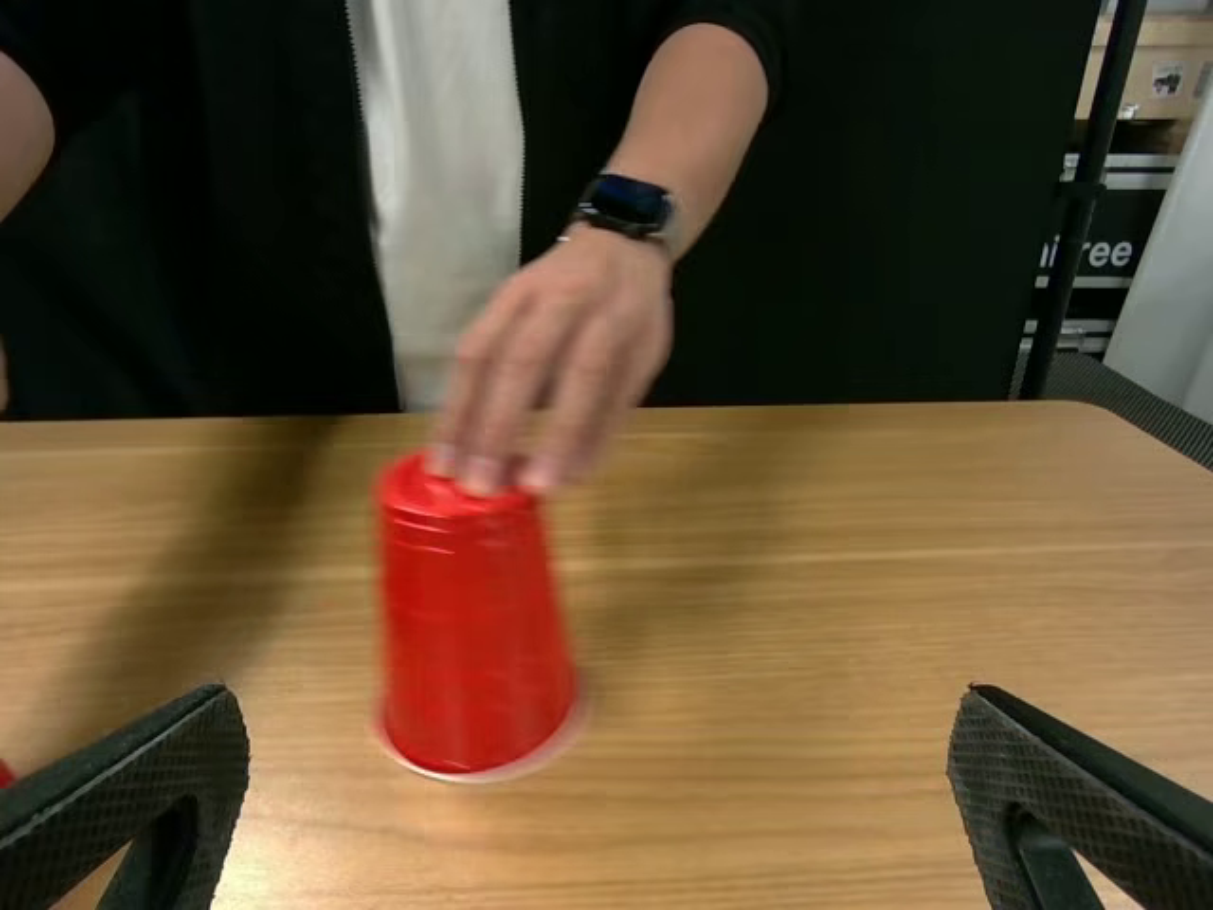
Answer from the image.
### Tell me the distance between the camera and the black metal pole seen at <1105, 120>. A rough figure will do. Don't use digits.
One hundred centimetres.

